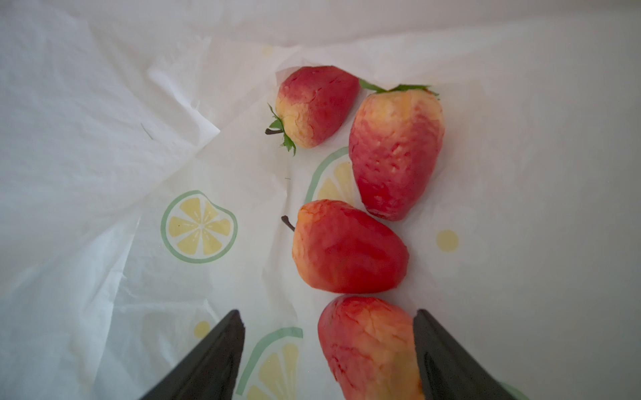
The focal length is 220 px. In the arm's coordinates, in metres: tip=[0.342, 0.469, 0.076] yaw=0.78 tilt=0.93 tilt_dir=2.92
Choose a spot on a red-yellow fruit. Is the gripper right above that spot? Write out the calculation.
Red-yellow fruit: at (350, 256)
Going straight down, the gripper lands at: (355, 314)
Gap right in the picture: about -0.003 m
Gap up in the picture: about 0.028 m
Picture right, in the arm's axes = (cos(yaw), sin(yaw)) = (cos(0.78), sin(0.78)) = (0.711, 0.703)
Picture up, in the arm's axes = (-sin(yaw), cos(yaw)) = (-0.703, 0.711)
Move = gap right * picture right + gap up * picture up = -0.003 * (0.711, 0.703) + 0.028 * (-0.703, 0.711) = (-0.022, 0.018) m
Target = tip + move = (0.342, 0.469) + (-0.022, 0.018) = (0.320, 0.487) m
Distance to move = sqrt((-0.022)^2 + 0.018^2) = 0.028 m
Lined up (within 0.02 m)? 0.028 >= 0.02, so no
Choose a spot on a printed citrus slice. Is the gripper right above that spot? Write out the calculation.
Printed citrus slice: at (268, 378)
Going straight down, the gripper lands at: (355, 314)
Gap right in the picture: about -0.092 m
Gap up in the picture: about -0.056 m
Picture right, in the arm's axes = (cos(yaw), sin(yaw)) = (cos(0.78), sin(0.78)) = (0.711, 0.703)
Picture up, in the arm's axes = (-sin(yaw), cos(yaw)) = (-0.703, 0.711)
Move = gap right * picture right + gap up * picture up = -0.092 * (0.711, 0.703) + (-0.056) * (-0.703, 0.711) = (-0.026, -0.104) m
Target = tip + move = (0.342, 0.469) + (-0.026, -0.104) = (0.316, 0.365) m
Distance to move = sqrt((-0.026)^2 + (-0.104)^2) = 0.107 m
Lined up (within 0.02 m)? 0.107 >= 0.02, so no
